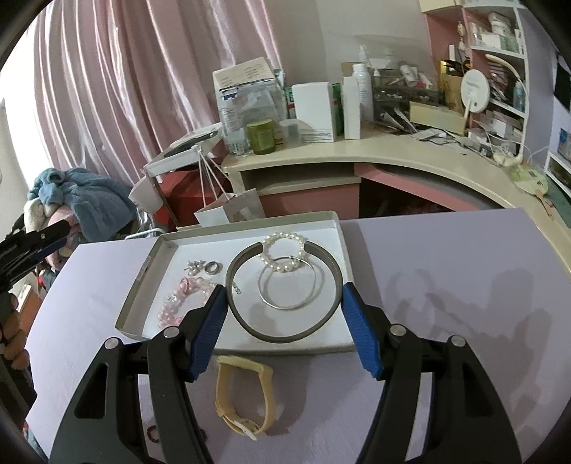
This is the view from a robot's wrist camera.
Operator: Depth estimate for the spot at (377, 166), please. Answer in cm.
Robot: around 56.0 cm
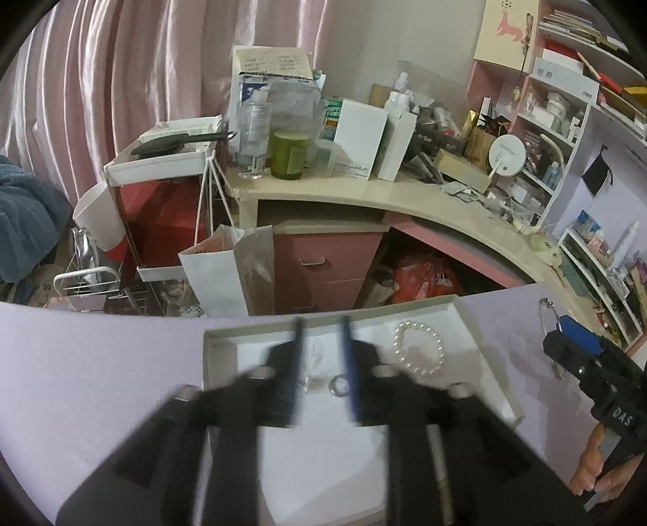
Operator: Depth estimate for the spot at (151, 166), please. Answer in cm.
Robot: around 32.3 cm
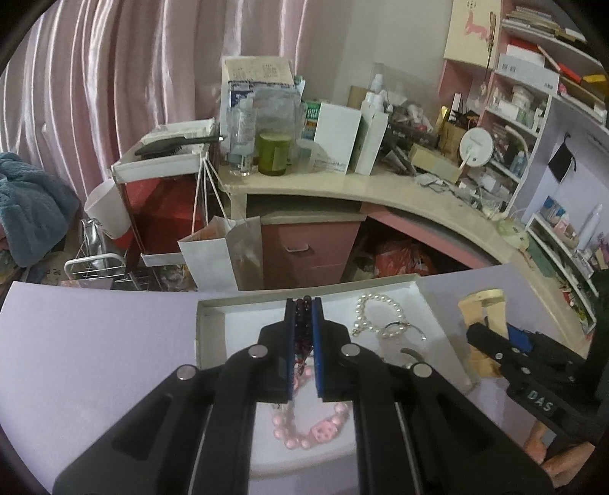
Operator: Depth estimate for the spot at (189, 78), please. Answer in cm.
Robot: around 53.1 cm
